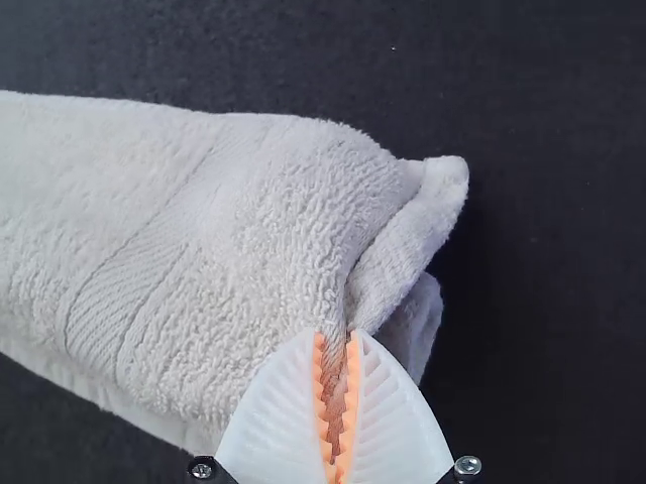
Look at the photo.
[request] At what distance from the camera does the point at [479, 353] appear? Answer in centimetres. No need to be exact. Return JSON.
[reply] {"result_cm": 16}
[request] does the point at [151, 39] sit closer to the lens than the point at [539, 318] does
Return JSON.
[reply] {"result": false}
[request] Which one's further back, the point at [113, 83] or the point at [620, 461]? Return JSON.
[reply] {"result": "point at [113, 83]"}
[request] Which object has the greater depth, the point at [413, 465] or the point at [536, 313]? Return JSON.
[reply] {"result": "point at [536, 313]"}
